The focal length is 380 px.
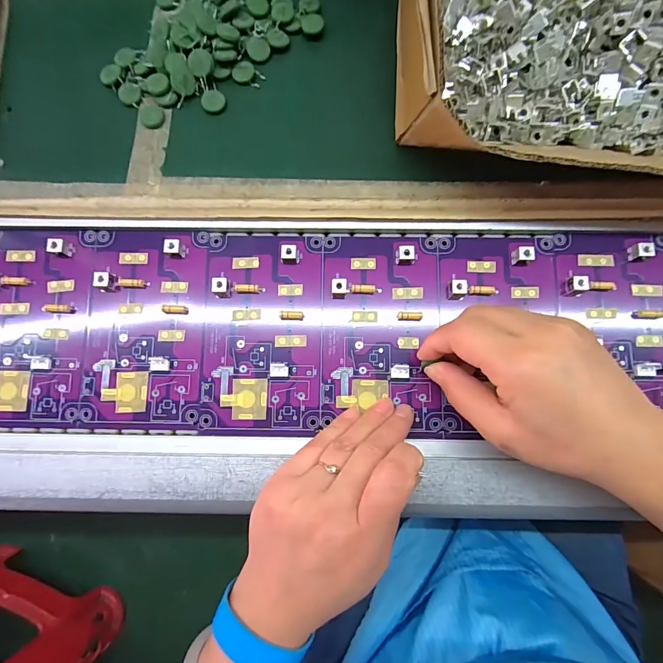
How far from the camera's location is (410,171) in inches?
11.10

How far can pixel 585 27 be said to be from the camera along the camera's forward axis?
25.3 centimetres

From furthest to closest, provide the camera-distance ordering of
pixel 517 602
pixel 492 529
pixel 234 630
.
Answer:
pixel 492 529 > pixel 517 602 > pixel 234 630

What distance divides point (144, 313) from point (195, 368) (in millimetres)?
55

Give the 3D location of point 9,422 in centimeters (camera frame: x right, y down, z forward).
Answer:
(-22.3, 6.3, 26.1)

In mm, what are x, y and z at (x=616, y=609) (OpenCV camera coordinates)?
(297, 290, 388)

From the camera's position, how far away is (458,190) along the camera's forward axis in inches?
10.83

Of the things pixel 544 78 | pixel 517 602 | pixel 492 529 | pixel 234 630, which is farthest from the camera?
pixel 492 529

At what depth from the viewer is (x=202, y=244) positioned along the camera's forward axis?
0.927 feet

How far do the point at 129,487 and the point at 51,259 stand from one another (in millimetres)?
173

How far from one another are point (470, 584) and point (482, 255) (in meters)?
0.288

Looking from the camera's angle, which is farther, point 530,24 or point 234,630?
point 530,24

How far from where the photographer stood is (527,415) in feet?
0.624

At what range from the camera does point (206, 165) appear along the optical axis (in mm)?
279

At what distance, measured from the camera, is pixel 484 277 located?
27.8 centimetres

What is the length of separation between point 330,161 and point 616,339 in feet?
0.783

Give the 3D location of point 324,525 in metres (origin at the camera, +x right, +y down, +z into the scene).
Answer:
(-0.004, 0.100, 0.193)

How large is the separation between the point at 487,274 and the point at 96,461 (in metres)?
0.296

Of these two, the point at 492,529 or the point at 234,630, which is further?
the point at 492,529

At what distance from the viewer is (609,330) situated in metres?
0.269

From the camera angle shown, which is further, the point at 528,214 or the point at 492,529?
the point at 492,529

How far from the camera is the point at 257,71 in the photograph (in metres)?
0.295

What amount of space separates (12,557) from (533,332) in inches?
51.98
